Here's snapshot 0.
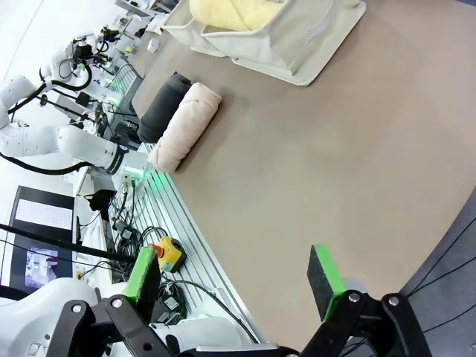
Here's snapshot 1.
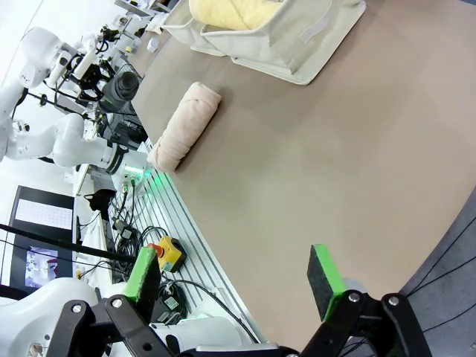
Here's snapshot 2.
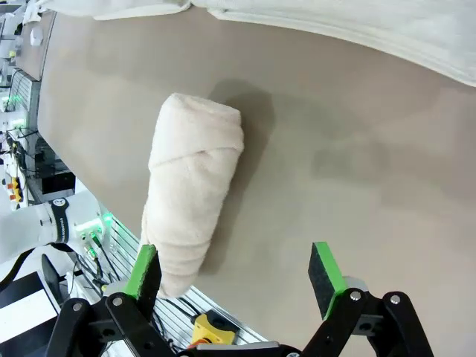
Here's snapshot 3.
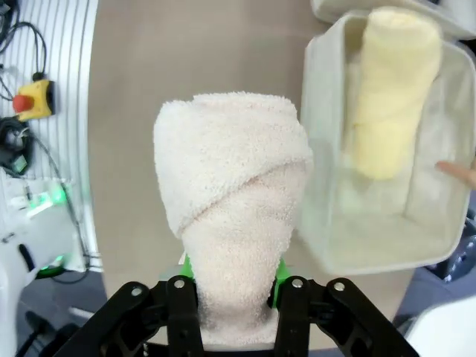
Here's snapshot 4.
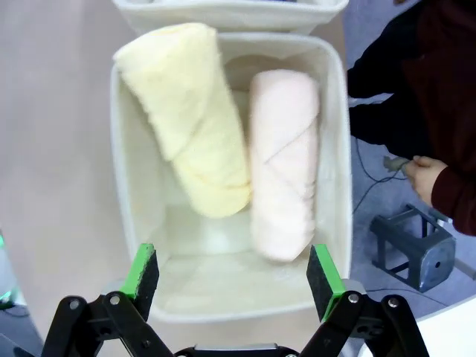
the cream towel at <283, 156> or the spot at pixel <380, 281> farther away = The spot at pixel <380, 281>
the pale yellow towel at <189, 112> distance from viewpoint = 8.0 inches
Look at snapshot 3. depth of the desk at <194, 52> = 13.2 inches
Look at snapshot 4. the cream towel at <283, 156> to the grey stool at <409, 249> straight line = 46.6 inches
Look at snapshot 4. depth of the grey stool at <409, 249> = 43.4 inches
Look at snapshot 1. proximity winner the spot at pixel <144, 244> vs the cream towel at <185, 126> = The cream towel at <185, 126>
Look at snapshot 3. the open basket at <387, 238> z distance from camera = 13.6 inches
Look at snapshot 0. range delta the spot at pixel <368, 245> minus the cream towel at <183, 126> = -10.7 inches
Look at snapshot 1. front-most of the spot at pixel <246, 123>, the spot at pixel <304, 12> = The spot at pixel <304, 12>
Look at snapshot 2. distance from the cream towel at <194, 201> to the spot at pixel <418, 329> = 7.6 inches
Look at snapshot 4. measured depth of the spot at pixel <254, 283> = 12.4 inches
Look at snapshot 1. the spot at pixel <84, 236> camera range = 53.9 inches
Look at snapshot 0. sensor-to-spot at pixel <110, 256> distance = 30.3 inches
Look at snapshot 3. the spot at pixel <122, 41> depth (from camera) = 12.9 inches
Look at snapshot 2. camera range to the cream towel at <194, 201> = 9.0 inches
